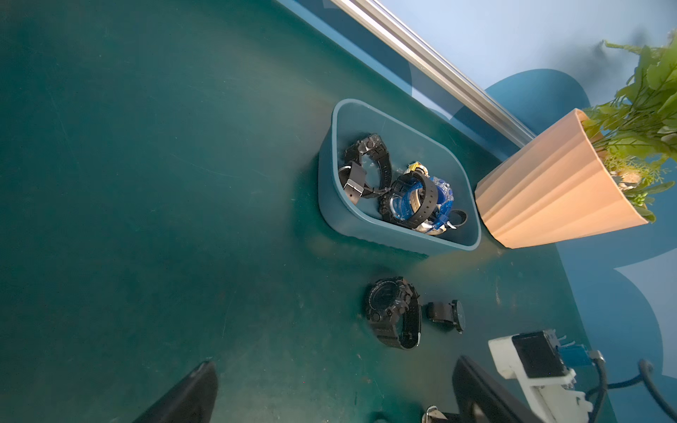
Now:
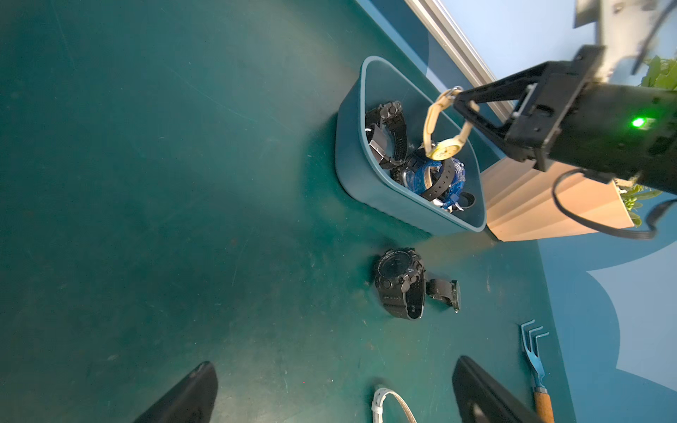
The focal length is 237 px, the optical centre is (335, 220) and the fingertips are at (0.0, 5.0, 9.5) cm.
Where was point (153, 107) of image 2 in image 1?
[145, 185]
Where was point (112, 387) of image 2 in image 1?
out of view
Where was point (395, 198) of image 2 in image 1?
[376, 230]
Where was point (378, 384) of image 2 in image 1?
[377, 419]
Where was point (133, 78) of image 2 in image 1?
[127, 162]
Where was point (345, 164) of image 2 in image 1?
[326, 204]
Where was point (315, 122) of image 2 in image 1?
[298, 166]
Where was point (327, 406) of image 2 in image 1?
out of view
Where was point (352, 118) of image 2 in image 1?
[327, 162]
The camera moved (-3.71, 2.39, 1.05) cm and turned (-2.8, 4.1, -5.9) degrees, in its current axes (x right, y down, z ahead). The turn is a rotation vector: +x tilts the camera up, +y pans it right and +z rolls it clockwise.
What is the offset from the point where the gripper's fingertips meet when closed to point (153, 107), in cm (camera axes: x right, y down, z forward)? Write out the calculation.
Same point in image 1: (145, 185)
Lens distortion: small, but non-square pixels can throw off triangulation
Depth by eye: about 18.1 cm
Right of the camera: about -14.0 cm
Down from the camera: about -8.2 cm
Offset = (right, down, depth) - fingertips = (-14.0, -8.2, 18.1) - (0.0, 5.0, 9.5) = (-14.0, -13.2, 8.6) cm
Between the fingers? no
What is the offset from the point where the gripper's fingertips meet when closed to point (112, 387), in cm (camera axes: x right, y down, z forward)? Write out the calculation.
Same point in image 1: out of view, so can't triangulate
Depth by eye: about 13.4 cm
Right of the camera: about -12.7 cm
Down from the camera: about 8.9 cm
Offset = (right, down, depth) - fingertips = (-12.7, 8.9, 13.4) - (0.0, 5.0, 9.5) = (-12.7, 3.9, 3.9) cm
Between the fingers? no
